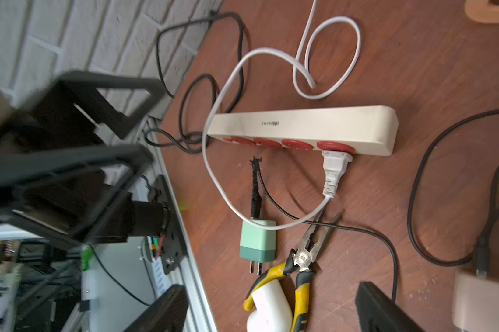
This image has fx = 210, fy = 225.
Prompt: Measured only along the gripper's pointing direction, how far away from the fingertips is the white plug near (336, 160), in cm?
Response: 12.5

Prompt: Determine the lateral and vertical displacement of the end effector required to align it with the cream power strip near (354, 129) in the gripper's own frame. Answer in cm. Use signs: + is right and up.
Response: 6.8, 4.5

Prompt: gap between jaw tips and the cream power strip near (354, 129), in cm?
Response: 13.8

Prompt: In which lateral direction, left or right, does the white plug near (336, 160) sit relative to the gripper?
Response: right

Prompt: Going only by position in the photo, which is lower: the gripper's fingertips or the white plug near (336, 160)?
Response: the gripper's fingertips

